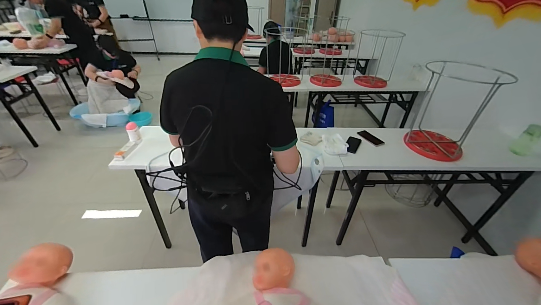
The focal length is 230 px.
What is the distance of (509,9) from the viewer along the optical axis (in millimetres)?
1678

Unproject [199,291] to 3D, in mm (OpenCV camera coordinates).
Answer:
(-211, 411, 691)

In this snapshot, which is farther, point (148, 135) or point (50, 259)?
point (148, 135)

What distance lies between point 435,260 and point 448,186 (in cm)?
157.6

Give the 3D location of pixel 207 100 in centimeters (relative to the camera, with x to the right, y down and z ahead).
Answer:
(-19.8, -16.4, 72.3)

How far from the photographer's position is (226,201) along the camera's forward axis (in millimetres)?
831

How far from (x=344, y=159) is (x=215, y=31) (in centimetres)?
131.0

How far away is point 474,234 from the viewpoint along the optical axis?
6.428 ft

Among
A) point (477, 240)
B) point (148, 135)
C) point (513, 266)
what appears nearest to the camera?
point (513, 266)

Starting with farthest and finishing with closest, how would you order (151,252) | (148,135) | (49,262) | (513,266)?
(151,252) → (148,135) → (513,266) → (49,262)

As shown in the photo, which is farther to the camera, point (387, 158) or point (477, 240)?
point (477, 240)

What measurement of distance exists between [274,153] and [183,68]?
40.0 cm

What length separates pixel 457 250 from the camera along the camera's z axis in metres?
0.93

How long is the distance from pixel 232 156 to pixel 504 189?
1.99 m

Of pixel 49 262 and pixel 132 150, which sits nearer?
pixel 49 262

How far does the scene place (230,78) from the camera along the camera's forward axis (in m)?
0.70

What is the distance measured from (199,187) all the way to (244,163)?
0.20 metres

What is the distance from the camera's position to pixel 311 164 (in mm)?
1224

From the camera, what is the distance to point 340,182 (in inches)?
83.17

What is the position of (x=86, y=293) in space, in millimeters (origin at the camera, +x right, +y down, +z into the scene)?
(-546, 415, 689)

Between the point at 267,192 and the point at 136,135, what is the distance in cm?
86.4

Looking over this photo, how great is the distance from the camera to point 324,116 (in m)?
2.44

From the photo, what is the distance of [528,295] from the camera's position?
2.329ft
